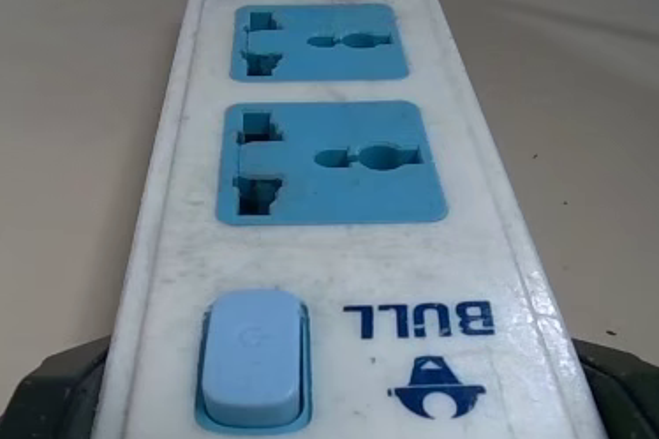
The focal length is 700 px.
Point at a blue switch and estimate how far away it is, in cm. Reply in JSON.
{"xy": [254, 357], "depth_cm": 7.7}
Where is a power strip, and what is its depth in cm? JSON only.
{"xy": [349, 432], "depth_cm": 7.4}
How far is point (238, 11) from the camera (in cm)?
15.0
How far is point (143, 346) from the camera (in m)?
0.083
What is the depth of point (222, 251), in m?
0.094
